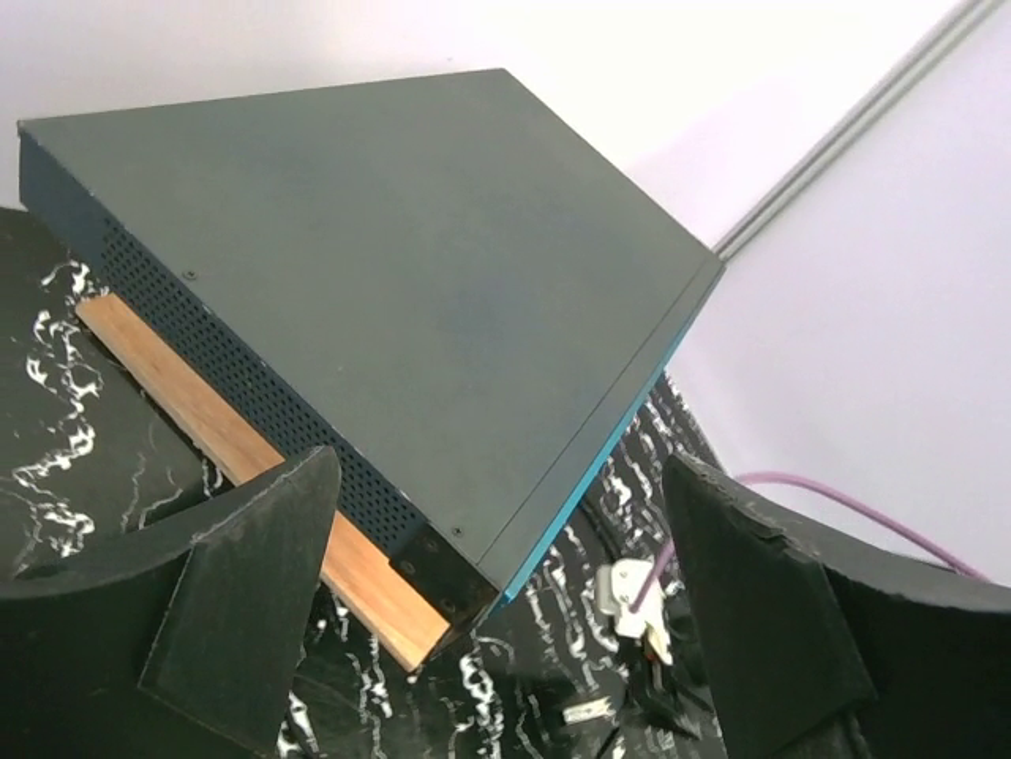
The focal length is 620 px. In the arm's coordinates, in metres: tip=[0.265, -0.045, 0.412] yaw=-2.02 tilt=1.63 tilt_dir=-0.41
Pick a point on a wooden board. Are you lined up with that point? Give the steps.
Wooden board: pixel (405, 623)
Spot straight below the gripper: (356, 613)
Gap right in the image ≈ 0.132 m
Gap up in the image ≈ 0.137 m
Image right, in the arm's axes = (cos(yaw), sin(yaw)) = (cos(-2.02), sin(-2.02)) = (-0.434, -0.901)
Image up, in the arm's axes = (-sin(yaw), cos(yaw)) = (0.901, -0.434)
Move = gap right * image right + gap up * image up = 0.132 * (-0.434, -0.901) + 0.137 * (0.901, -0.434) = (0.066, -0.178) m
Goal = tip + move = (0.265, -0.045) + (0.066, -0.178) = (0.331, -0.223) m
Length of the move = sqrt(0.066^2 + (-0.178)^2) = 0.190 m
Lined up (within 0.02 m)? 0.190 >= 0.02, so no
